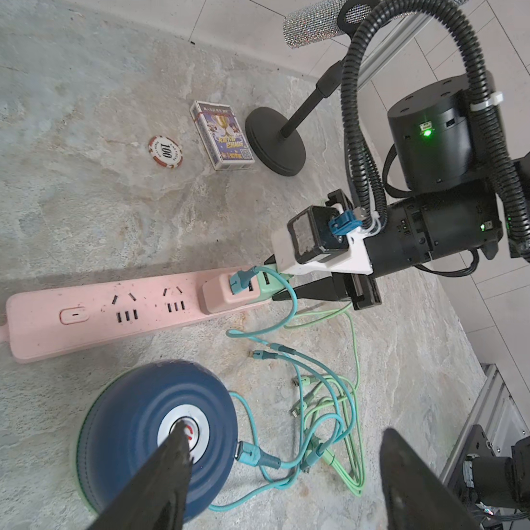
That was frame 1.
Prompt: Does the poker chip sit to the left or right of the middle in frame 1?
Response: left

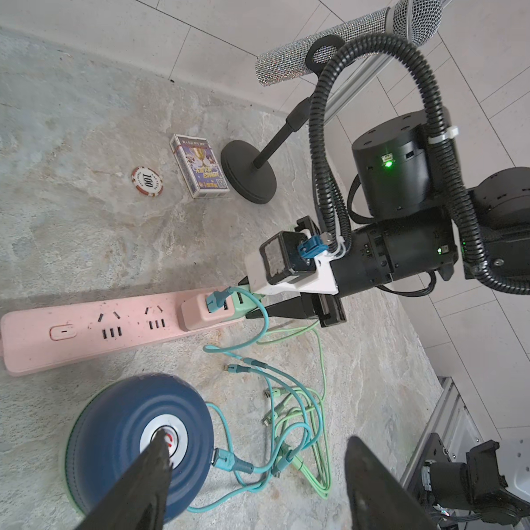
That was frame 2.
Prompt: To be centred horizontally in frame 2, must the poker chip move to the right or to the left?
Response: right

